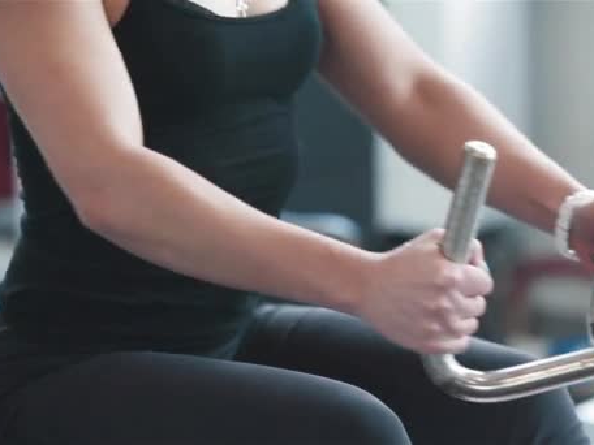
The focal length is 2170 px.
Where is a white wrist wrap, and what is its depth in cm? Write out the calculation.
Position in the image: (568, 217)
Edge pixels: (560, 254), (581, 190)
Size in the image = √((581 − 560)² + (254 − 190)²) = 67 px
True size ≈ 6.0 cm
Distance from the camera = focal length × true size ÷ size in the image = 2170 × 6.0 ÷ 67 = 194.3 cm
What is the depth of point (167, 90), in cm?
184.7
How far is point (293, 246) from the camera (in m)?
1.702
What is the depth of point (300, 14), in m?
1.945
